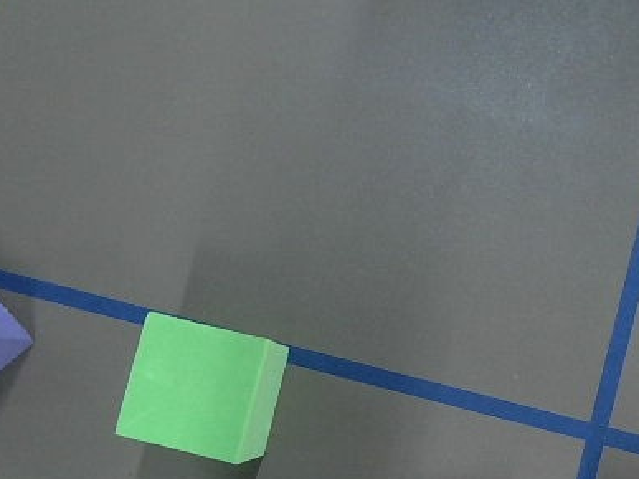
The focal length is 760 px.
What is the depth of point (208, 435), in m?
0.357
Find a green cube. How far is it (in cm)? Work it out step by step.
Pixel: (203, 384)
Opposite edges: (131, 372), (274, 407)
Size in pixels = √((274 − 131)² + (407 − 372)²) = 147 px
True size ≈ 7.3 cm
Distance from the camera = focal length × true size / size in pixels = 760 × 7.3 / 147 = 37.7 cm
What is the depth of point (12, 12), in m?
0.442
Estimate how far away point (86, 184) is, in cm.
43.2
